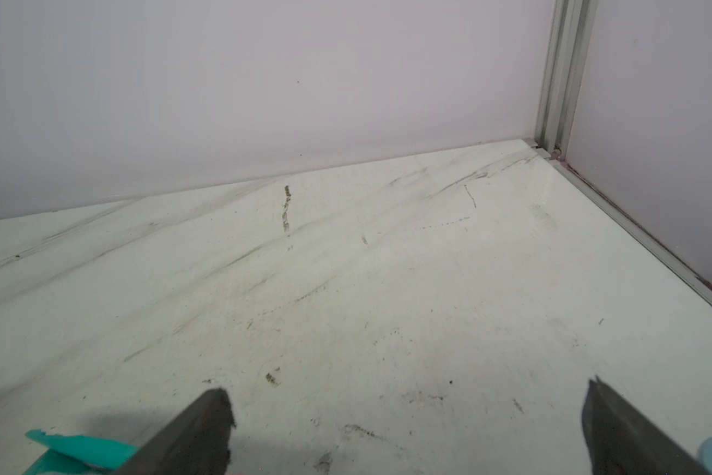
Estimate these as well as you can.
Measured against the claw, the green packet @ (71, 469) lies left.
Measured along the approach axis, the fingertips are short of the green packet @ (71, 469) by 3 cm.
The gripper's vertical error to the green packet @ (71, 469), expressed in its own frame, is 8 cm down.
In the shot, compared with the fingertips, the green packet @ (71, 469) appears lower.
